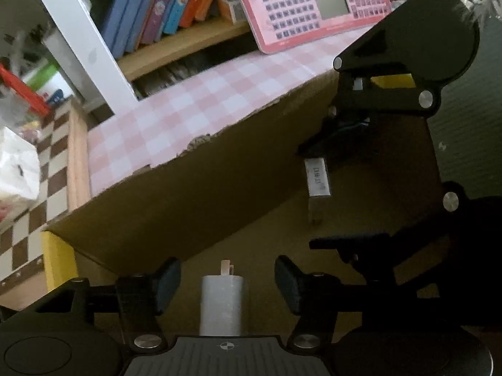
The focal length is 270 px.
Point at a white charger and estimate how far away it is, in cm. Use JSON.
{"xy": [221, 304], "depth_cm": 15.9}
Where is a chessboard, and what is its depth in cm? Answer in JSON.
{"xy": [25, 222], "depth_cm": 23.2}
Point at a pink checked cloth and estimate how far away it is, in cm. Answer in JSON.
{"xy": [199, 106], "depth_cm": 32.9}
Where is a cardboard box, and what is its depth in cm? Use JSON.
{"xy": [191, 197], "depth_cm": 16.5}
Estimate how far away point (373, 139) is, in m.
0.199
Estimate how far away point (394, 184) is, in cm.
20.1
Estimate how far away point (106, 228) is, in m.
0.147
